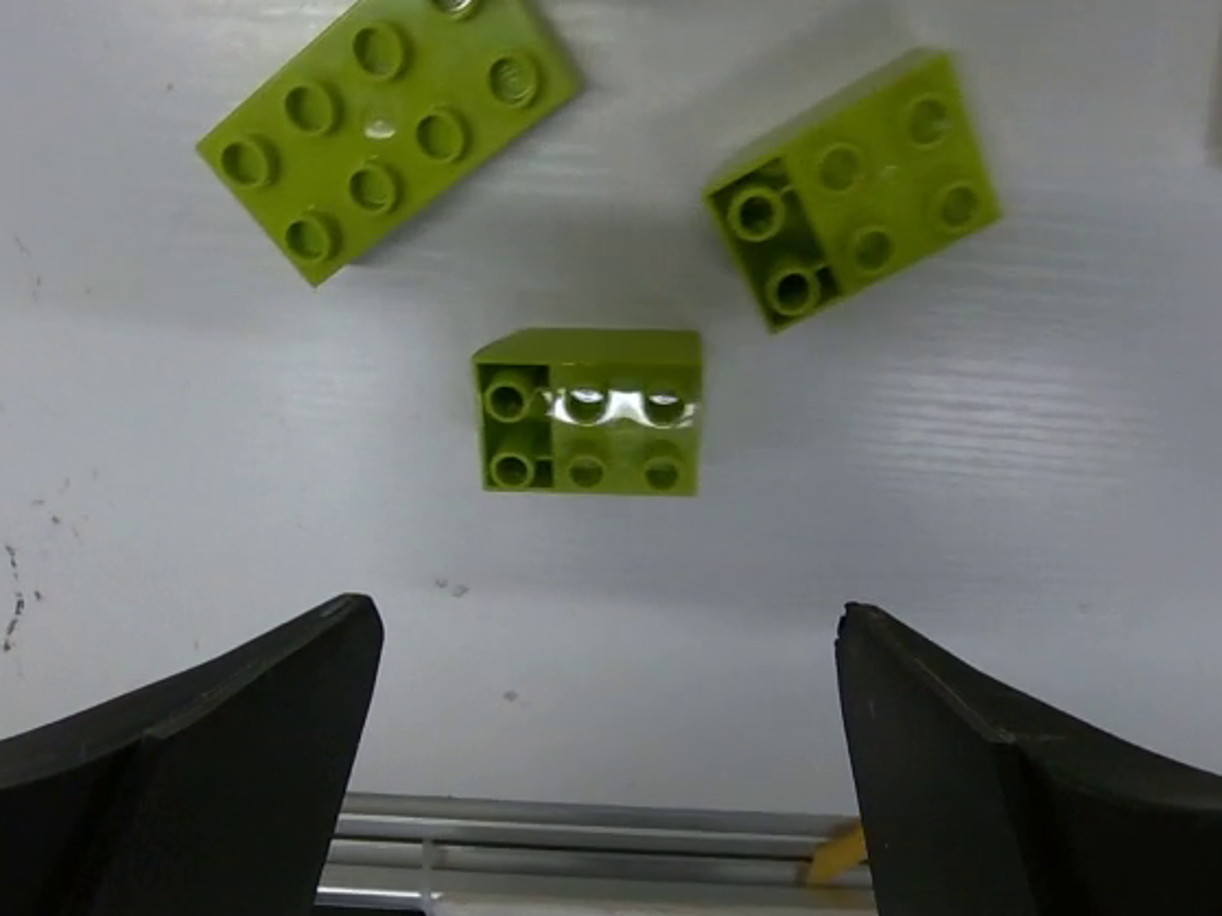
Can you estimate how wide the smaller lime lego located at [591, 409] actually is? Roughly is fine.
Answer: roughly 2 inches
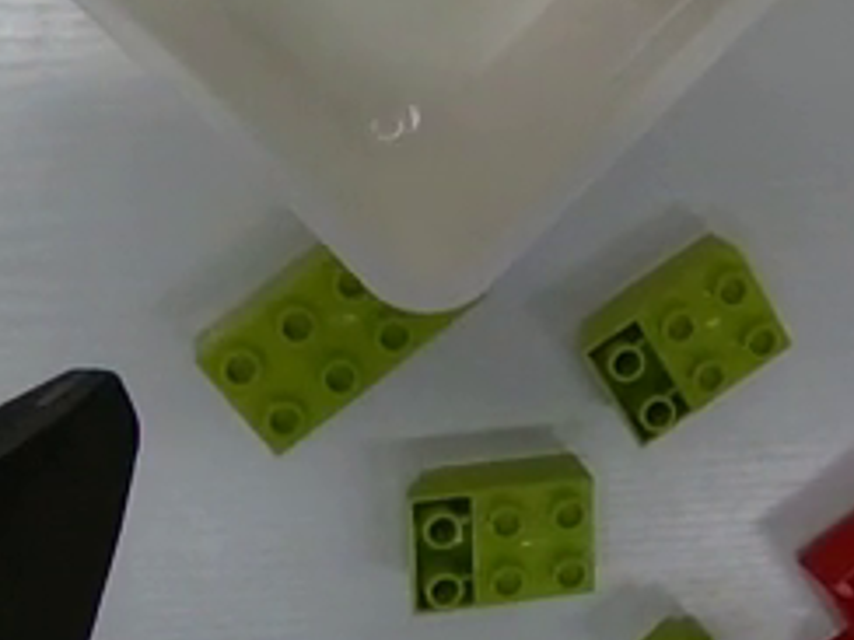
Can you estimate how wide the small green lego located at [691, 330] actually is? Roughly is fine.
Answer: roughly 2 inches
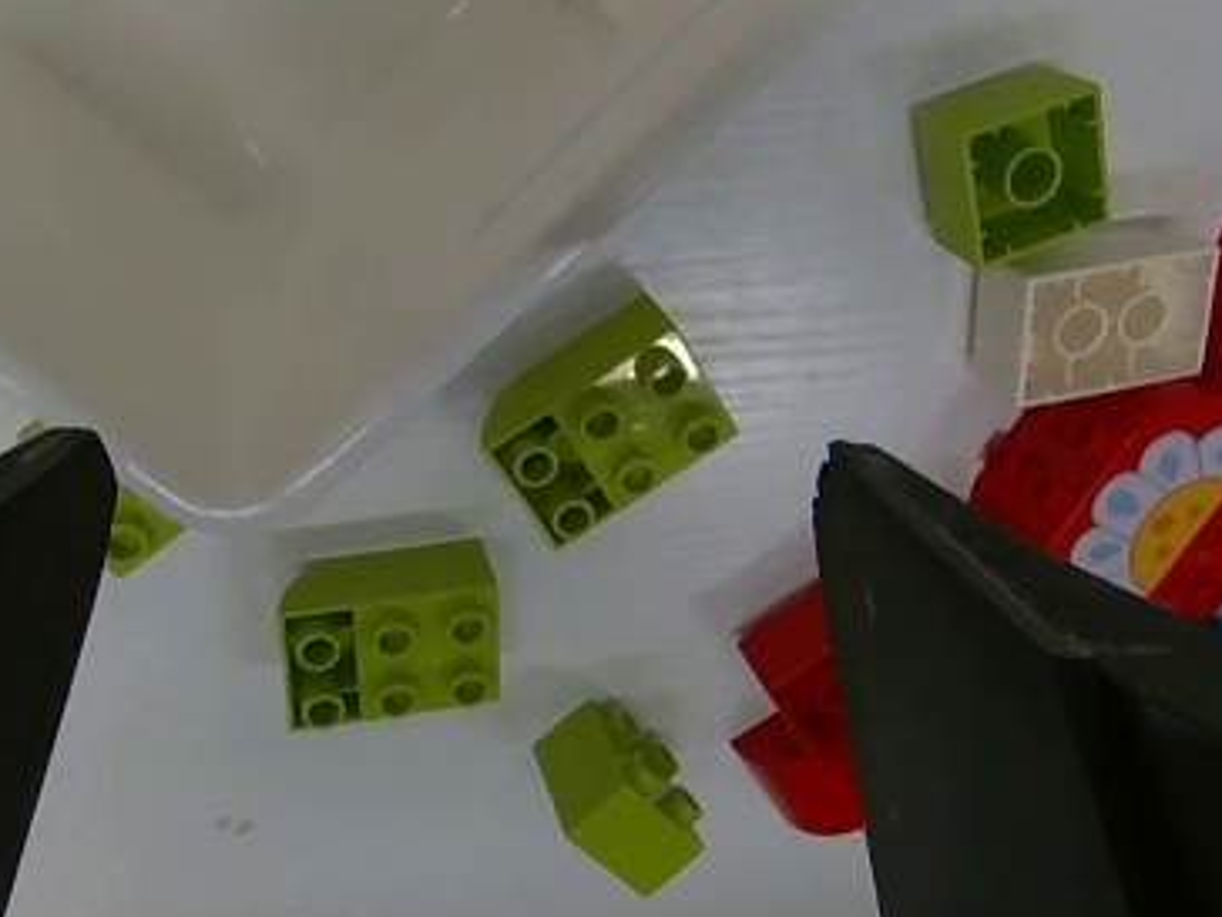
Can you estimate how wide the wider green lego located at [616, 411] actually is? Roughly is fine.
Answer: roughly 2 inches
